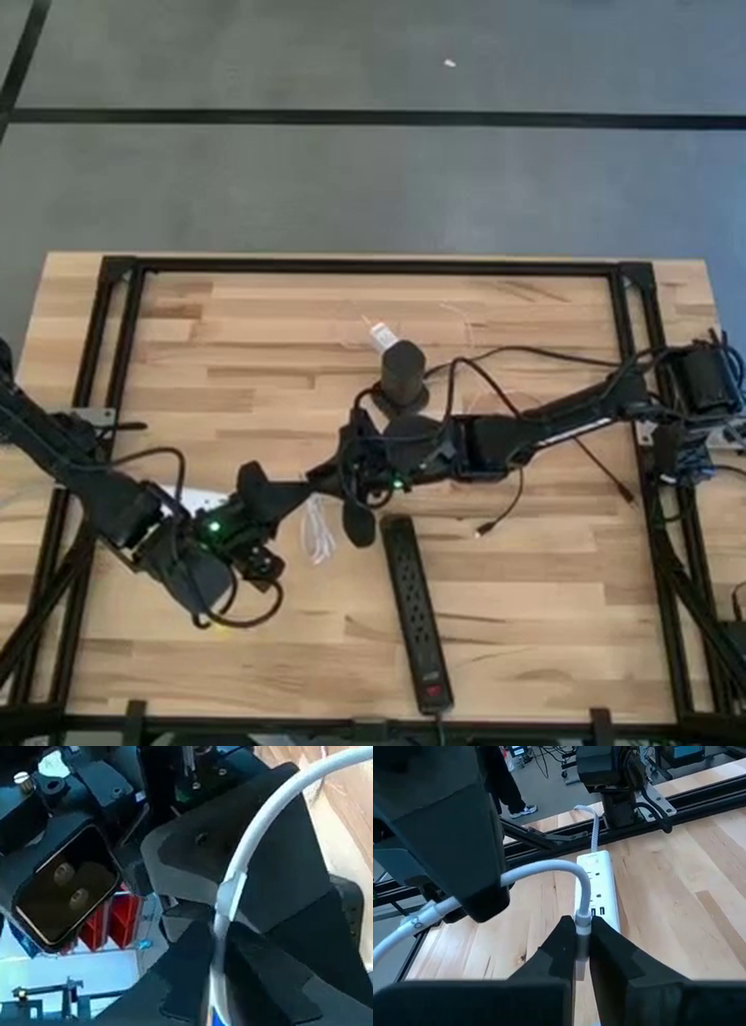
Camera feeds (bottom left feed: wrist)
Operator: I'd like the distance from the camera to the point at x=80, y=781. Measure in cm. Answer in a sentence.
Robot: The camera sees the point at x=80, y=781 at a depth of 16.2 cm.
Operator: So how far away from us is the point at x=275, y=755 in this picture (cm)? Answer in a sentence.
Robot: The z-distance from the camera to the point at x=275, y=755 is 50.4 cm.
Operator: please estimate depth for the point at x=130, y=767
Measure in cm. Answer in a sentence.
Robot: The camera's distance to the point at x=130, y=767 comes out to 15.7 cm.
